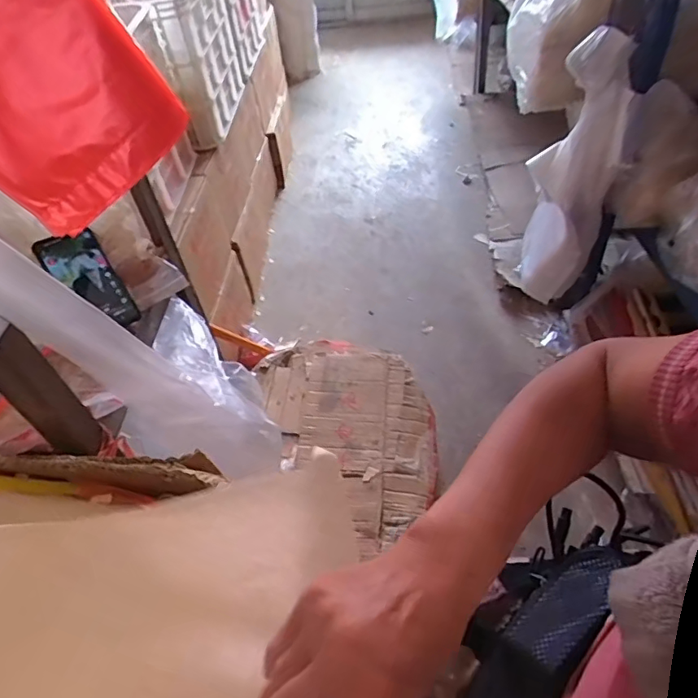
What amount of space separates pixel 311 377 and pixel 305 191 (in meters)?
1.019

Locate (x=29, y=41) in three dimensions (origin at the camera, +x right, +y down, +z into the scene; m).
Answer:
(-0.148, -0.143, 0.237)

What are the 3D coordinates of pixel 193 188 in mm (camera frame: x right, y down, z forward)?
(-346, -357, 1137)

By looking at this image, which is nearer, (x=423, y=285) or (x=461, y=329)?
(x=461, y=329)

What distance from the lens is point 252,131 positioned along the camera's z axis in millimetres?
1567

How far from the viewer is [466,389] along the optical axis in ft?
3.845

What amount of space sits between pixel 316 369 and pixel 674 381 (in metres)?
0.847

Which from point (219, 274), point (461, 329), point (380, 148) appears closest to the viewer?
point (219, 274)

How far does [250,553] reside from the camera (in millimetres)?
368

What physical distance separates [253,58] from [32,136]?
1566 millimetres

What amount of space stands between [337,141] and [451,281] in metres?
0.938

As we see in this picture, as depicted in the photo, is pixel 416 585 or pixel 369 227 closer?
pixel 416 585

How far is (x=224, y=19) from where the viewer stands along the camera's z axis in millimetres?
1331

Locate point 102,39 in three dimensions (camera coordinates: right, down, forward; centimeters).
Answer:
(-11.7, -14.7, 24.3)

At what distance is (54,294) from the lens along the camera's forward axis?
1.283 ft

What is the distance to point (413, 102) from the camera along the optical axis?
228.8 cm

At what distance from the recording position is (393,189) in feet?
6.008

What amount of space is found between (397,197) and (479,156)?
328mm

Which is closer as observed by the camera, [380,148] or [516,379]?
[516,379]

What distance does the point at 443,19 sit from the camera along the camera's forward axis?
85.81 inches

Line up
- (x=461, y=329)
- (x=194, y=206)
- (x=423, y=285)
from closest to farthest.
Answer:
1. (x=194, y=206)
2. (x=461, y=329)
3. (x=423, y=285)

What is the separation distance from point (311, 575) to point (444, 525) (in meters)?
0.108

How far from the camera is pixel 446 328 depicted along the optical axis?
1.341 metres
